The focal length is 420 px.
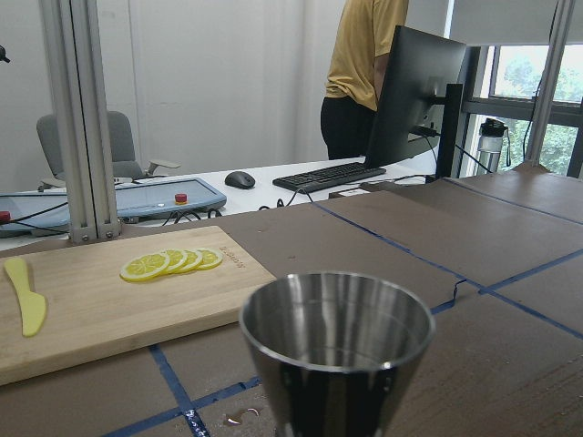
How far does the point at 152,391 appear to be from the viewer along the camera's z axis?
0.352 meters

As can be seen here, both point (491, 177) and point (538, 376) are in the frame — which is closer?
point (538, 376)

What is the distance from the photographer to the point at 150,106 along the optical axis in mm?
2455

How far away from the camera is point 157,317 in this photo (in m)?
0.424

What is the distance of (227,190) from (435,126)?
638 millimetres

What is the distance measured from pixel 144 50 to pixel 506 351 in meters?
2.434

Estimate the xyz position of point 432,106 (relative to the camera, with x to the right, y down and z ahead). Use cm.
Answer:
(38.4, -31.5, 115.9)

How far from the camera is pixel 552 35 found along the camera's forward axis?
1098 millimetres

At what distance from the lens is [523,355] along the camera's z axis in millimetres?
419

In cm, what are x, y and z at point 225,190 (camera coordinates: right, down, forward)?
(-19.7, -8.9, 125.1)

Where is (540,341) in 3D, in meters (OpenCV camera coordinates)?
(0.260, 0.127, 0.442)

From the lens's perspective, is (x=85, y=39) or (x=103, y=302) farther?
(x=85, y=39)

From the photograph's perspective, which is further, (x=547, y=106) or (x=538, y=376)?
(x=547, y=106)

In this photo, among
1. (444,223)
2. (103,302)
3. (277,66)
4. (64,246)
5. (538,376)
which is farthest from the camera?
(277,66)

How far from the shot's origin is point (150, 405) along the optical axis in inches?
13.28

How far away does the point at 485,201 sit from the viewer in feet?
3.016

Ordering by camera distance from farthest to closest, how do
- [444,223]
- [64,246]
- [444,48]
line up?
1. [444,48]
2. [444,223]
3. [64,246]

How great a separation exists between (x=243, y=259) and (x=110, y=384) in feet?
0.778

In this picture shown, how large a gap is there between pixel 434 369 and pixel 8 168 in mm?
2409

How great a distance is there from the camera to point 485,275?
583 mm

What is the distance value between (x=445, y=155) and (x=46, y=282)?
99.2 centimetres

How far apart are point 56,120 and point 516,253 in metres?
0.691

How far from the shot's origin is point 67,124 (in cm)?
55.5
